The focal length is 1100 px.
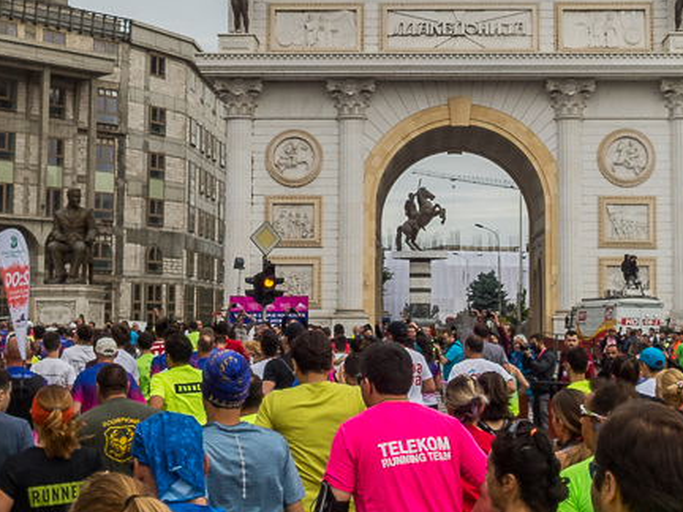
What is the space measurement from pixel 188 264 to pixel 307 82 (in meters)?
32.5

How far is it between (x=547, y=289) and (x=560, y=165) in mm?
3919

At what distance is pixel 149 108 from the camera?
2469 inches

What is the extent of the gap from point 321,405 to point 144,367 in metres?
6.66

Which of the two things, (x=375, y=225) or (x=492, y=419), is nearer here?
(x=492, y=419)

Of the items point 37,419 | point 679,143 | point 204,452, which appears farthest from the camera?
point 679,143

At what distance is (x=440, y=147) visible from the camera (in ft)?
125

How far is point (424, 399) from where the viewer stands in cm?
1231

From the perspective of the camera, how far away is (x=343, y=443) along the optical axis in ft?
16.9

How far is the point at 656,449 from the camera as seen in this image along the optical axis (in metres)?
2.75

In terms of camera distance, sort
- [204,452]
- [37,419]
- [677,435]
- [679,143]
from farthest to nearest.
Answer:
[679,143] > [37,419] > [204,452] > [677,435]

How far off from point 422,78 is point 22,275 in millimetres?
22843

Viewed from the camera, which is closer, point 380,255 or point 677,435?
point 677,435

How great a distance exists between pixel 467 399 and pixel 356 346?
6854 millimetres

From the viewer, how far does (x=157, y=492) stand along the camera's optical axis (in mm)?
4283

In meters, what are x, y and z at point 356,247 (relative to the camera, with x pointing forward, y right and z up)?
(34.02, 0.48, 0.28)

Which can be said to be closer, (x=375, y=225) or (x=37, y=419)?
(x=37, y=419)

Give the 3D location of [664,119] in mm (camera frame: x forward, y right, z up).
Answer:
(33975, 10157, 4298)

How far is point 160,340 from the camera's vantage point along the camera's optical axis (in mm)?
14659

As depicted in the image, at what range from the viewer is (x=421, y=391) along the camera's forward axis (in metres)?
11.6

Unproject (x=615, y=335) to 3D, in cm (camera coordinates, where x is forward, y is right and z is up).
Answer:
(2579, 650, -189)

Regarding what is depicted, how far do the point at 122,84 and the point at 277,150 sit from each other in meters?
28.9

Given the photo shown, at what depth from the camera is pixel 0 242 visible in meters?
13.6
